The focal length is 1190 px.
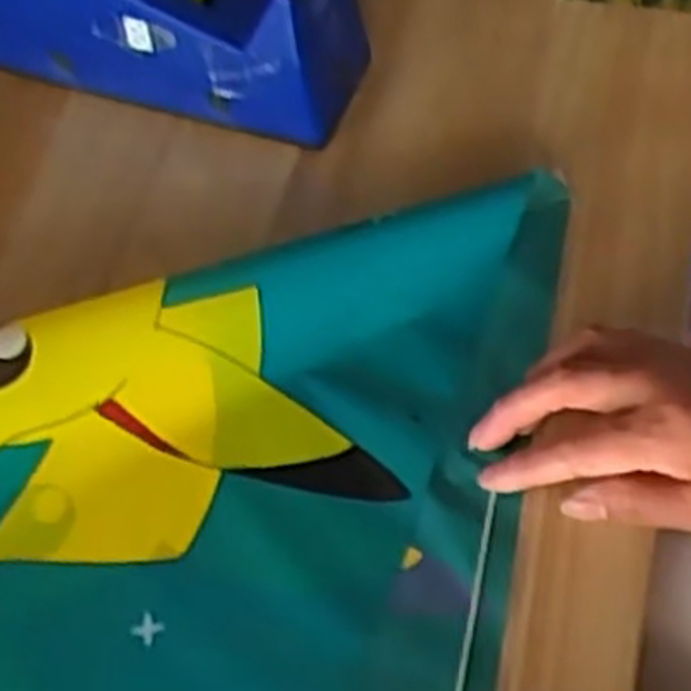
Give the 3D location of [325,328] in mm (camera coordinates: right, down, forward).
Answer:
(-9, -8, 557)

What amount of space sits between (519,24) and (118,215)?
240mm

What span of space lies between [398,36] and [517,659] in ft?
1.135

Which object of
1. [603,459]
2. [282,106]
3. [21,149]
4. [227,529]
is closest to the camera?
[603,459]

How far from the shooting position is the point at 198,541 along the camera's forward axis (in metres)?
0.528

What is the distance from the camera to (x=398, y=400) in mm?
544

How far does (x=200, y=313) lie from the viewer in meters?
0.555

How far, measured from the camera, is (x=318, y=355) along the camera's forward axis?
556mm

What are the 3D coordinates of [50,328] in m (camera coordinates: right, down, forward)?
(-0.135, -0.008, 0.557)

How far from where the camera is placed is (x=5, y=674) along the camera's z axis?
0.515 metres

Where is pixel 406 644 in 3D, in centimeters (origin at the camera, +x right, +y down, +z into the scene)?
(2.5, 12.1, 49.1)

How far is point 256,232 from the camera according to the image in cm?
60.9

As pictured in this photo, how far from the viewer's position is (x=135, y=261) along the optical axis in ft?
2.002

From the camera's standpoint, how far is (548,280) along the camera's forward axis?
0.561m

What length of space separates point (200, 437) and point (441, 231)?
148mm

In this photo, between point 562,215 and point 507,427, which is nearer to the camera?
point 507,427

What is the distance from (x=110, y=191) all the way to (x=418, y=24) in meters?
0.194

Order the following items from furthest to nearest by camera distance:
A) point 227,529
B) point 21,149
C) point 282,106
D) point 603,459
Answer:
point 21,149 → point 282,106 → point 227,529 → point 603,459

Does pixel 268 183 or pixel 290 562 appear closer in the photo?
pixel 290 562

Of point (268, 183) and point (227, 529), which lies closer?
point (227, 529)

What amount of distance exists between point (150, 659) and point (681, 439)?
23.5cm

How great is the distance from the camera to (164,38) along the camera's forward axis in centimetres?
58.7

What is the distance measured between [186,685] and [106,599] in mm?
54
